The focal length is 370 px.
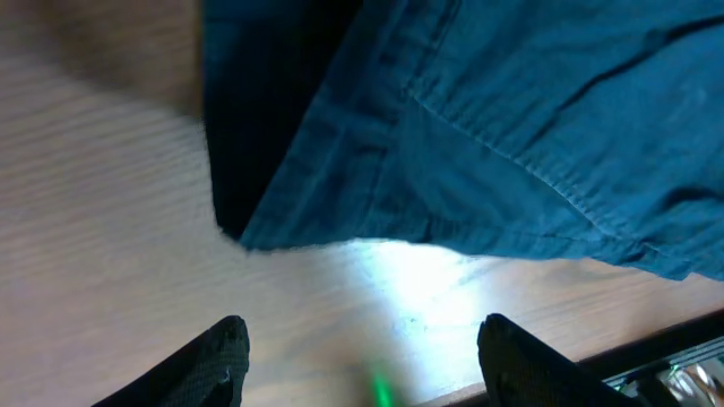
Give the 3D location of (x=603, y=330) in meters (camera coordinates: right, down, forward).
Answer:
(0.207, 0.110, 0.315)

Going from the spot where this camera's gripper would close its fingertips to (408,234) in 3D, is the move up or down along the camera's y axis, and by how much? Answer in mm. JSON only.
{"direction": "up", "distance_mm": 20}

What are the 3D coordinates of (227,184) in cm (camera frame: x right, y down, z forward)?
(-5.0, -0.7, 13.5)

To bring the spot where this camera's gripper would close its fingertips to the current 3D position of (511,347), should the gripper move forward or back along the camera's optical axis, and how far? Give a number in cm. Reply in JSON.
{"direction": "back", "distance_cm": 1.9}

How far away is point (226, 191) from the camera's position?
0.447 feet

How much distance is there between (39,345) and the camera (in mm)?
161

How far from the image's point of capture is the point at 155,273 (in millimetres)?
153

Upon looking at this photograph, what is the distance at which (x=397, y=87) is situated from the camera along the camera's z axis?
4.79 inches

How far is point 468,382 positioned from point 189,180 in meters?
0.284

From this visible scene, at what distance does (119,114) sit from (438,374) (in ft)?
0.884

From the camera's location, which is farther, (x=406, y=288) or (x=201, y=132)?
(x=406, y=288)

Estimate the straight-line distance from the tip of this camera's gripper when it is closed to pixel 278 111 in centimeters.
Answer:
7.6

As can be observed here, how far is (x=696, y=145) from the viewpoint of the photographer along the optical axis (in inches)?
7.03

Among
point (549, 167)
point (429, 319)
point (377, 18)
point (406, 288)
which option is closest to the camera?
point (377, 18)

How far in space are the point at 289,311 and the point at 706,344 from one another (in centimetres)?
41.0

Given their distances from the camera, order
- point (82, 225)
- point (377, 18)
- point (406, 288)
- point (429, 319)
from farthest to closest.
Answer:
point (429, 319) → point (406, 288) → point (82, 225) → point (377, 18)

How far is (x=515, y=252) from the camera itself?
194mm

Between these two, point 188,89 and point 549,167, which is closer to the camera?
point 188,89

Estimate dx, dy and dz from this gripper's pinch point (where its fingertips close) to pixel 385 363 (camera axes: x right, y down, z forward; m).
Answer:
(0.015, 0.075, 0.155)

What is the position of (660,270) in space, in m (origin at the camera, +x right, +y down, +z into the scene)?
(0.200, 0.045, 0.247)

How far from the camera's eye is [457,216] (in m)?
0.166

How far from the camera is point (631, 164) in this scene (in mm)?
176

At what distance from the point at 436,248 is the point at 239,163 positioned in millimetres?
106

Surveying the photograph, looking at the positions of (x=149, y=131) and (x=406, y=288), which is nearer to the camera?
(x=149, y=131)

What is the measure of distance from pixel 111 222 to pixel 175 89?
0.192 feet

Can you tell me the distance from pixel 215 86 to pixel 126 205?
2.23 inches

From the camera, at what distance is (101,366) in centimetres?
18.0
